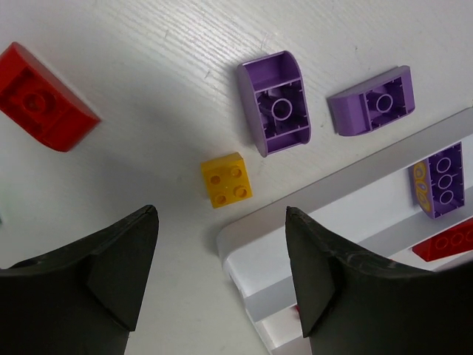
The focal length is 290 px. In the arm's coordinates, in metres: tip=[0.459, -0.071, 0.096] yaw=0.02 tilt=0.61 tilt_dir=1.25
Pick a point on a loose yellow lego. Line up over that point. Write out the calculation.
Loose yellow lego: pixel (225, 180)
Where the gripper would land: (204, 176)
Offset right in the picture ≈ 0.016 m
Offset up in the picture ≈ -0.003 m
Picture right, in the arm's axes = (cos(yaw), sin(yaw)) = (cos(0.02), sin(0.02)) = (1.000, 0.020)
Picture up, in the arm's axes = (-sin(yaw), cos(yaw)) = (-0.020, 1.000)
Move = offset right × picture right + offset up × picture up = 0.016 × (1.000, 0.020) + (-0.003) × (-0.020, 1.000) = (0.016, -0.003) m
New position = tip + move = (0.459, -0.071) + (0.016, -0.003) = (0.475, -0.074) m
Distance to move = √(0.016² + (-0.003)²) = 0.016 m
Lined up before the move (within 0.02 m)? 0.016 < 0.02, so yes
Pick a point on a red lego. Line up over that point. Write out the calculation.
Red lego: pixel (44, 107)
Where the gripper would land: (204, 176)
Offset right in the picture ≈ -0.095 m
Offset up in the picture ≈ 0.051 m
Picture right, in the arm's axes = (cos(yaw), sin(yaw)) = (cos(0.02), sin(0.02)) = (1.000, 0.020)
Picture up, in the arm's axes = (-sin(yaw), cos(yaw)) = (-0.020, 1.000)
Move = offset right × picture right + offset up × picture up = -0.095 × (1.000, 0.020) + 0.051 × (-0.020, 1.000) = (-0.096, 0.049) m
New position = tip + move = (0.459, -0.071) + (-0.096, 0.049) = (0.363, -0.022) m
Distance to move = √((-0.096)² + 0.049²) = 0.108 m
Lined up before the move (within 0.02 m)? 0.108 ≥ 0.02, so no
